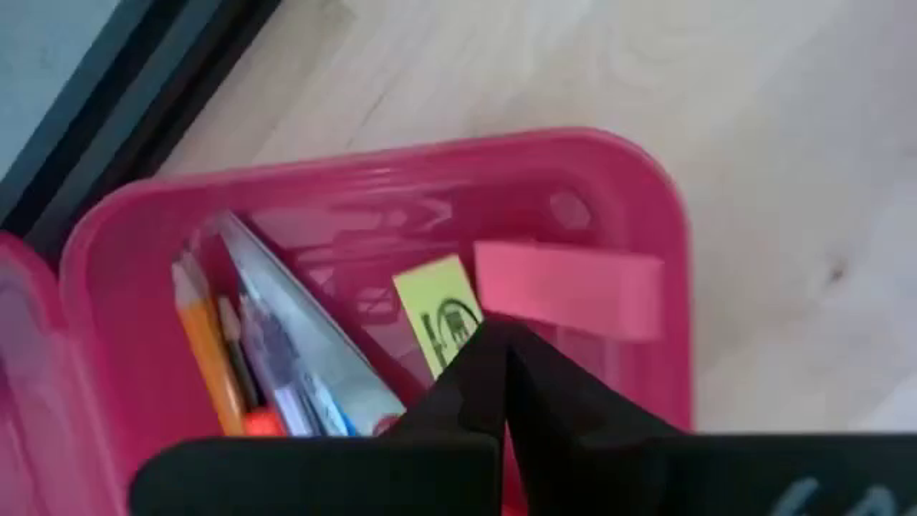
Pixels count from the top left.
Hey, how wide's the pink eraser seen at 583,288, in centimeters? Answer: 1.9
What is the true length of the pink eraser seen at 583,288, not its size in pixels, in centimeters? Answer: 4.6
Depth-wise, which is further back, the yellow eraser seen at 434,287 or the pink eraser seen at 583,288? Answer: yellow eraser
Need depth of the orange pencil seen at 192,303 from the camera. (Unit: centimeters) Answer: 12.6
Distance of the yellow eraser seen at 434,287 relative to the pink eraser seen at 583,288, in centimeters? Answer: 4.1
